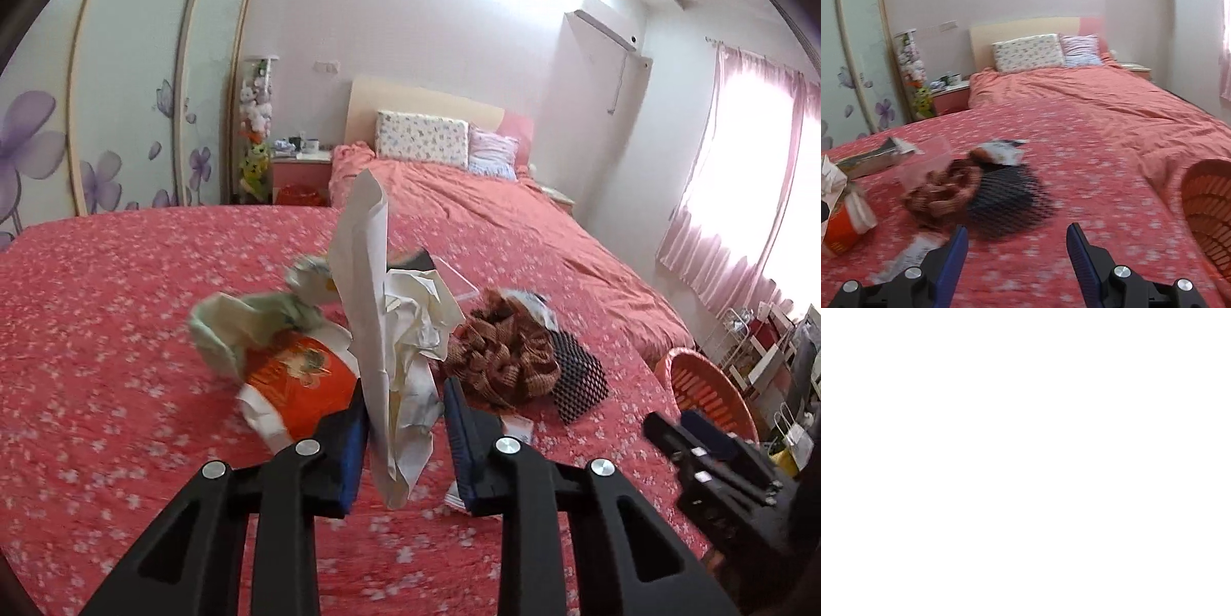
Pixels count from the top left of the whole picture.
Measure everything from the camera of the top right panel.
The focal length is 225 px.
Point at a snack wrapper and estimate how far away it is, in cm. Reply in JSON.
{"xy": [1001, 151], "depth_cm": 28.8}
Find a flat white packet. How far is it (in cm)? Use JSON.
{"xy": [914, 251], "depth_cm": 18.3}
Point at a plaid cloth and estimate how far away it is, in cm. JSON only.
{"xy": [943, 189], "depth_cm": 20.6}
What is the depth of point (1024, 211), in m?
0.226
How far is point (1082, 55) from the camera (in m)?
1.982
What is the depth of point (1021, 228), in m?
0.220
